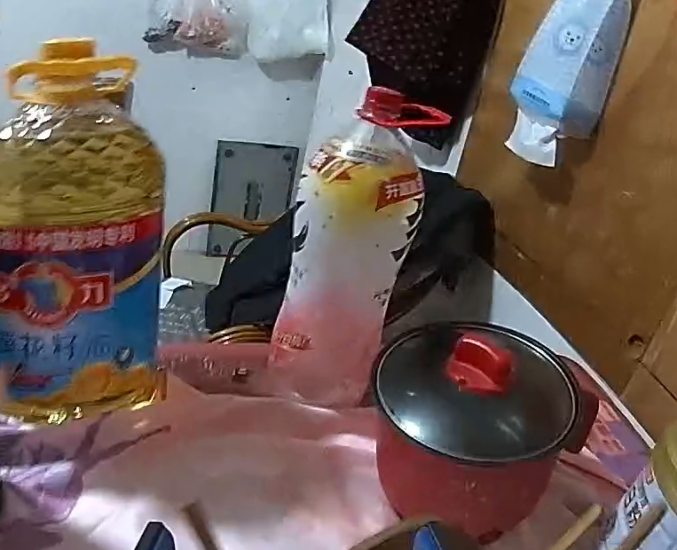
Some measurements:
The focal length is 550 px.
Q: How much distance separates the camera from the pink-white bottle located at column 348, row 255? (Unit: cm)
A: 44.3 cm
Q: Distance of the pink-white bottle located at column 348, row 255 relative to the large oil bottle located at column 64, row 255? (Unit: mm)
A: 218 mm
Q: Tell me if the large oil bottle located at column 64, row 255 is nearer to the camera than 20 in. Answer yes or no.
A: yes
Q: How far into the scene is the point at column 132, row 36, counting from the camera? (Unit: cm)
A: 202.7 cm
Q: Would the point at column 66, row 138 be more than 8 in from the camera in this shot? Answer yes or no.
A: yes
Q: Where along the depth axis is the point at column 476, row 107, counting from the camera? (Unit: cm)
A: 116.6 cm
